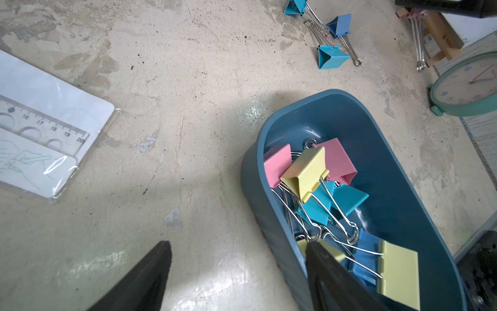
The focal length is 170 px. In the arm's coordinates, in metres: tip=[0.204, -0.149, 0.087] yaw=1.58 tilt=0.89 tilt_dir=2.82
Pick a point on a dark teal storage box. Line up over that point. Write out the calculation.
Dark teal storage box: pixel (328, 115)
Where the gripper would land: (213, 238)
Error right in the picture ≈ 0.125 m
Error up in the picture ≈ 0.126 m
Picture right, in the arm's axes = (cos(yaw), sin(yaw)) = (cos(1.58), sin(1.58)) = (-0.009, 1.000)
Picture up, in the arm's axes = (-sin(yaw), cos(yaw)) = (-1.000, -0.009)
Move = error right × picture right + error up × picture up = 0.125 × (-0.009, 1.000) + 0.126 × (-1.000, -0.009) = (-0.127, 0.124) m
Goal = tip + move = (0.204, -0.149) + (-0.127, 0.124) = (0.077, -0.025) m
Length of the move = √((-0.127)² + 0.124²) = 0.177 m
Lined up before moving (within 0.02 m)? 0.177 ≥ 0.02, so no
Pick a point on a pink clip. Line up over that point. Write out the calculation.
Pink clip: pixel (278, 154)
Where the gripper would land: (213, 238)
Error right in the picture ≈ 0.056 m
Error up in the picture ≈ 0.073 m
Picture right, in the arm's axes = (cos(yaw), sin(yaw)) = (cos(1.58), sin(1.58)) = (-0.009, 1.000)
Picture up, in the arm's axes = (-sin(yaw), cos(yaw)) = (-1.000, -0.009)
Move = error right × picture right + error up × picture up = 0.056 × (-0.009, 1.000) + 0.073 × (-1.000, -0.009) = (-0.074, 0.055) m
Goal = tip + move = (0.204, -0.149) + (-0.074, 0.055) = (0.130, -0.094) m
Length of the move = √((-0.074)² + 0.055²) = 0.092 m
Lined up before moving (within 0.02 m)? 0.092 ≥ 0.02, so no
